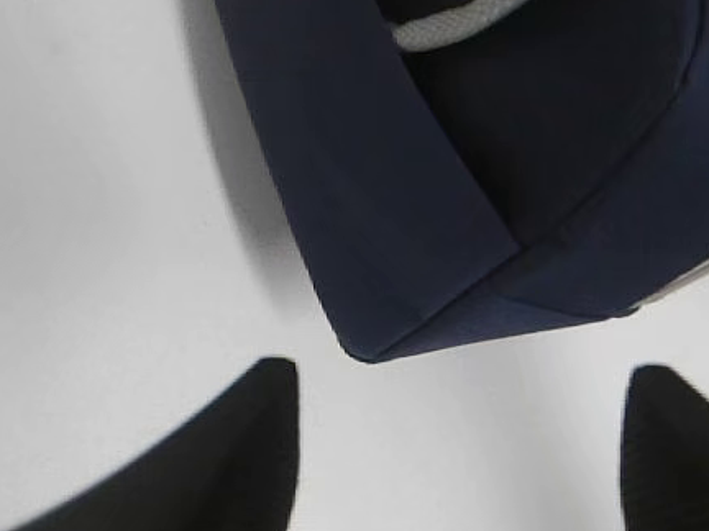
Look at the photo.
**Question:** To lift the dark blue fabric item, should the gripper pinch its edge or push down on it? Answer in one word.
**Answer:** Pinch

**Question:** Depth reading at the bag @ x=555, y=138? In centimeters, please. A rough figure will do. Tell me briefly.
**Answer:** The depth is 21 cm.

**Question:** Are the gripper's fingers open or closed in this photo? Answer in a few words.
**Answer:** Open, with a wide gap

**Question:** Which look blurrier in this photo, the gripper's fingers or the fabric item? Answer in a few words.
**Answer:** The gripper's fingers

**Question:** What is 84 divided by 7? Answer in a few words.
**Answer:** It is 12

